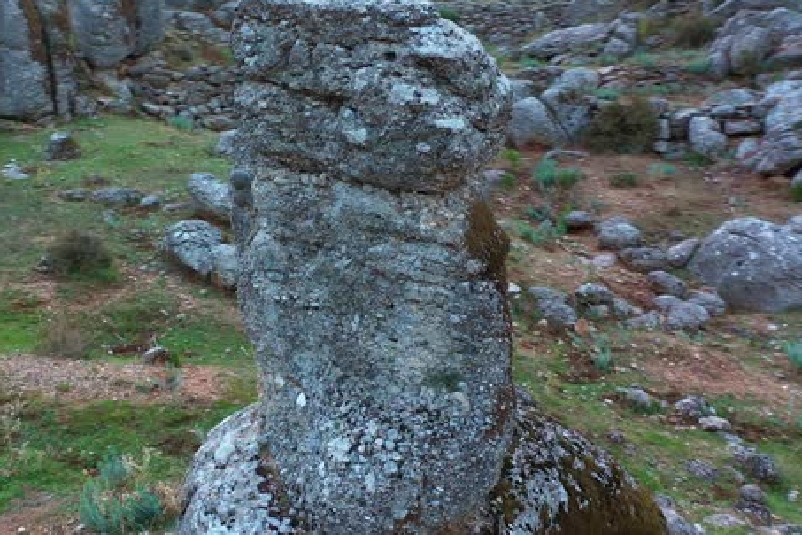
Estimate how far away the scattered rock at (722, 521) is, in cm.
566.8
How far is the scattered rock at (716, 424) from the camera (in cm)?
751.2
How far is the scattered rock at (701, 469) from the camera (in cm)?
661.3
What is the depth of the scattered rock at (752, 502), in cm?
609.8
